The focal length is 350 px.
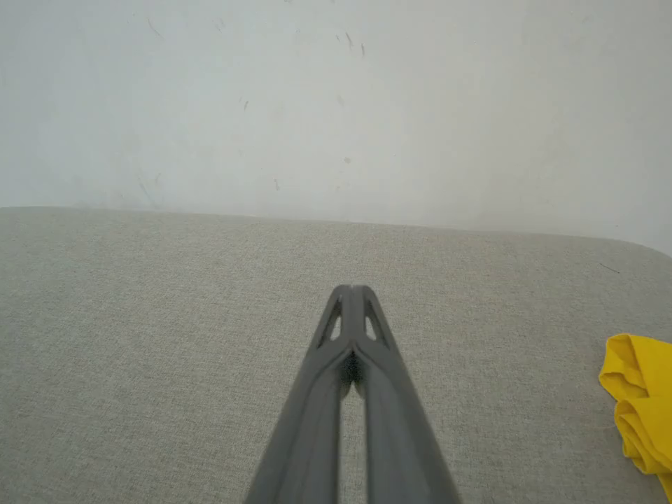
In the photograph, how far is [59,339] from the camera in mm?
282

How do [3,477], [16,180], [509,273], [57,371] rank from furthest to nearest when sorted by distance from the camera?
[16,180] → [509,273] → [57,371] → [3,477]

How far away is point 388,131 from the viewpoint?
52.2 centimetres

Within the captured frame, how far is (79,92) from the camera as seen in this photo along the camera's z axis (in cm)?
60.4

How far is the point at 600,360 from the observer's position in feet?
0.79

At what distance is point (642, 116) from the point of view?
43.5 cm

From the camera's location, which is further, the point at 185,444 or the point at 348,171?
the point at 348,171

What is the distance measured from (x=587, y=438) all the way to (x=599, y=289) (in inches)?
7.08

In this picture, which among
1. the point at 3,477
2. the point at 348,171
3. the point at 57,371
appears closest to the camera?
the point at 3,477

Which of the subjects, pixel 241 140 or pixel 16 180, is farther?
pixel 16 180

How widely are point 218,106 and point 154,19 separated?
0.451ft

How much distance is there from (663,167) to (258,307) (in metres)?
0.57

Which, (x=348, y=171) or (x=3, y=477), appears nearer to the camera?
(x=3, y=477)

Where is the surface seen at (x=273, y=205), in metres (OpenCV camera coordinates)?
(-0.109, -0.081, 0.627)

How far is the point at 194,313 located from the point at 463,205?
427 mm

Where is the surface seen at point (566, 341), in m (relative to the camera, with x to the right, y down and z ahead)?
(0.184, 0.071, 0.259)

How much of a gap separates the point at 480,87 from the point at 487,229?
8.27 inches

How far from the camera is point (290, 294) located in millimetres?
315

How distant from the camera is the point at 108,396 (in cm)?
23.2

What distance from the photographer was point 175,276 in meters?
0.35

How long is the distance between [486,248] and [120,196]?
2.196ft

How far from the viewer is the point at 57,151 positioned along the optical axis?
675 mm

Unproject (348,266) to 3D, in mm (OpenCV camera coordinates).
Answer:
(14, 15, 354)
